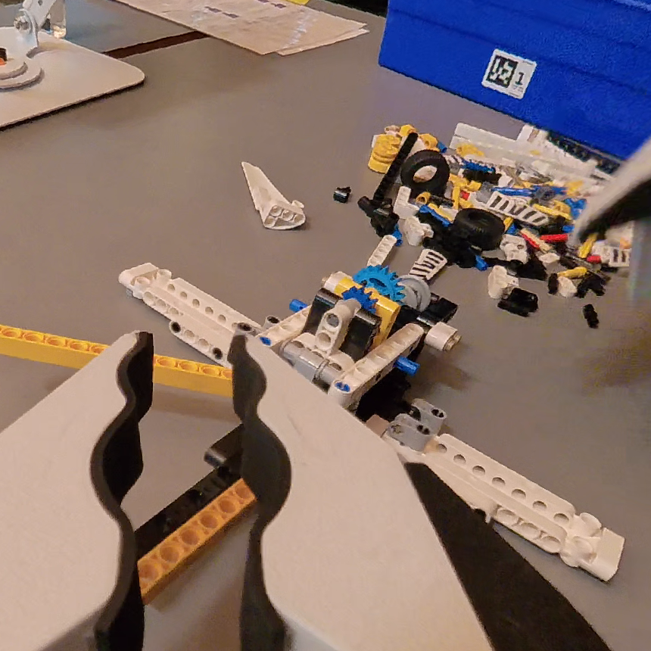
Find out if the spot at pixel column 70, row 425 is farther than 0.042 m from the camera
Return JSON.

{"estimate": true}

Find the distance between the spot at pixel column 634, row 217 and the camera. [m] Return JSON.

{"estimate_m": 0.213}

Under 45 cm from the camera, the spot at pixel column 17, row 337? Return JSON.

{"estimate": true}

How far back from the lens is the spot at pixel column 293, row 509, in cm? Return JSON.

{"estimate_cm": 8.4}

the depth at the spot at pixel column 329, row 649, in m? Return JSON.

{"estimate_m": 0.065}

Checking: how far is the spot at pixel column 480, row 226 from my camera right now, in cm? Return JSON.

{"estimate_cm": 40.5}

